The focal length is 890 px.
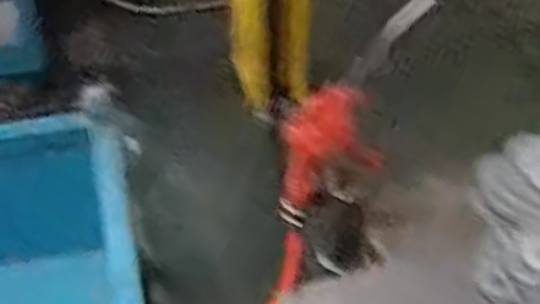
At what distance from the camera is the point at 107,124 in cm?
155.7

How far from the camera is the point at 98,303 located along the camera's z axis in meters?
1.527

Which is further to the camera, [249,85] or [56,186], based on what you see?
[56,186]

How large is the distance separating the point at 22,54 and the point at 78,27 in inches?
8.84

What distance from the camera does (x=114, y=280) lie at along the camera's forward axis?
149.6 centimetres

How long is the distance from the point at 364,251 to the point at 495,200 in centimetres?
15.6

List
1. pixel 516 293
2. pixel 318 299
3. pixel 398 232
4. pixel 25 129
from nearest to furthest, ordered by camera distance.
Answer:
1. pixel 516 293
2. pixel 318 299
3. pixel 398 232
4. pixel 25 129

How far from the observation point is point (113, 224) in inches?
57.42

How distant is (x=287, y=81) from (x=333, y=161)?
0.079m

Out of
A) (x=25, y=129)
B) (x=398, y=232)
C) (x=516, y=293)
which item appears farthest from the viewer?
(x=25, y=129)

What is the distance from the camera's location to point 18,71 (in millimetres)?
2382

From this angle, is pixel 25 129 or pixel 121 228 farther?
pixel 25 129

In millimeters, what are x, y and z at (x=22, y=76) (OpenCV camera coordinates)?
(-661, -202, 2404)

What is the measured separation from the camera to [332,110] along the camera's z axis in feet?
2.401

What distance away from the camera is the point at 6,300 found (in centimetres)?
163.5

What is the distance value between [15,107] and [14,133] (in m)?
0.776

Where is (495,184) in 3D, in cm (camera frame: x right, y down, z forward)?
(16.6, 2.4, 64.7)

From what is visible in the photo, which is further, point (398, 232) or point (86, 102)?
point (86, 102)

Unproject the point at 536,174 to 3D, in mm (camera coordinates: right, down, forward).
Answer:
(192, 16, 631)

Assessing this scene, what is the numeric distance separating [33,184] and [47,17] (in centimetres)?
103.9

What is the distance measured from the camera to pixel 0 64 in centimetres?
232.1

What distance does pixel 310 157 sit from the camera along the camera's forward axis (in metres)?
0.754

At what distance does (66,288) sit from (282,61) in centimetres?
98.9
